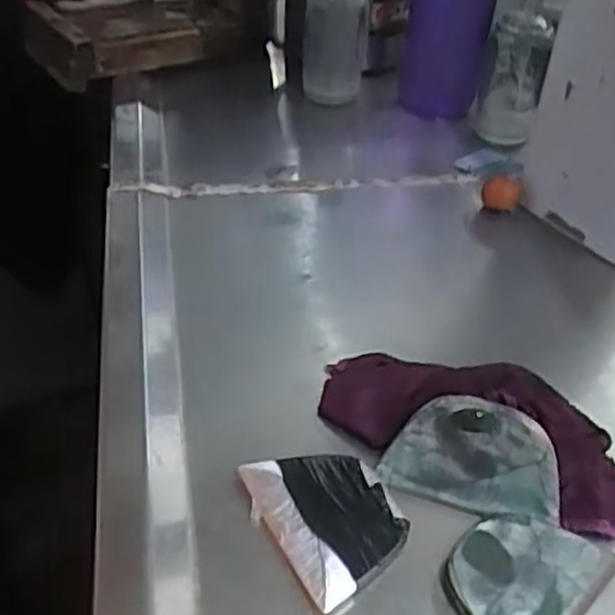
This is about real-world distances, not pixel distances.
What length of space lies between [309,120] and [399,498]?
0.469m

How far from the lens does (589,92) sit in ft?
1.794

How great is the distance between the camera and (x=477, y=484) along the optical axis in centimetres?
39.1

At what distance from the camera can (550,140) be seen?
1.922 ft

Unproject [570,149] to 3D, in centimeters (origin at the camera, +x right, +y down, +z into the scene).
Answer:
(18.5, -11.1, 57.3)

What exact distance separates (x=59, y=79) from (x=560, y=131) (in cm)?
45.8

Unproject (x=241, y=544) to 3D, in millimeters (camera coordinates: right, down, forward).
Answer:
(-31, 111, 369)

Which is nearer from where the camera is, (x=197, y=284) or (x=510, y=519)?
(x=510, y=519)

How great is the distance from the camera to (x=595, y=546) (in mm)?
372

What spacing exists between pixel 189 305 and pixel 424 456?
1.005 ft

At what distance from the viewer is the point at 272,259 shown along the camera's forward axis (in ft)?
1.991

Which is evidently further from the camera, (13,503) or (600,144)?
(13,503)

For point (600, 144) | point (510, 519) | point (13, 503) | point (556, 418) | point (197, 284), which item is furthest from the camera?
point (13, 503)

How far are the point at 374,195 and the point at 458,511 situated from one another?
32.2cm

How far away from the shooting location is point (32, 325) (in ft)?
4.272

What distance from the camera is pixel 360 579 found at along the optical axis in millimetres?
351

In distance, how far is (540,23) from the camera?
2.245 feet

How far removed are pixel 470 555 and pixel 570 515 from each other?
5.4cm

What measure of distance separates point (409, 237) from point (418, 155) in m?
0.140

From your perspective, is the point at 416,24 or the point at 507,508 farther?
the point at 416,24

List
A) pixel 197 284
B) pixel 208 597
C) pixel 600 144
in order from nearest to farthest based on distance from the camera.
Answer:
pixel 208 597
pixel 600 144
pixel 197 284

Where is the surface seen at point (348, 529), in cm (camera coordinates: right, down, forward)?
(1.9, 10.3, 36.8)

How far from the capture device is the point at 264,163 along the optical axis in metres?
0.785
